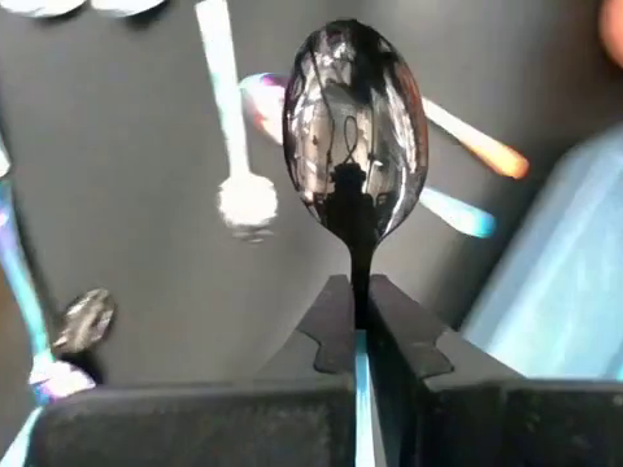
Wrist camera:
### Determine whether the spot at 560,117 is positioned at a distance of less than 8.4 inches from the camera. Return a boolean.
false

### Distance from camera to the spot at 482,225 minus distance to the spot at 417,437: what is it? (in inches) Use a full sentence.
In this image, the spot at 482,225 is behind the spot at 417,437 by roughly 10.1 inches.

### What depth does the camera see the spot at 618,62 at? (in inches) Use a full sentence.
Along the camera's viewing axis, the spot at 618,62 is 12.5 inches out.

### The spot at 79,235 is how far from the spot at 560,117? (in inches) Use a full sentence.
The distance from the spot at 560,117 to the spot at 79,235 is 14.8 inches.

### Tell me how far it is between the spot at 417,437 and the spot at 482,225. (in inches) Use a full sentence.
Going straight from the spot at 417,437 to the spot at 482,225 covers 11.2 inches.

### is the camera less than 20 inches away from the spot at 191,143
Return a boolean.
true

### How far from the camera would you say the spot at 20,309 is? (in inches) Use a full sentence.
The camera is separated from the spot at 20,309 by 12.6 inches.

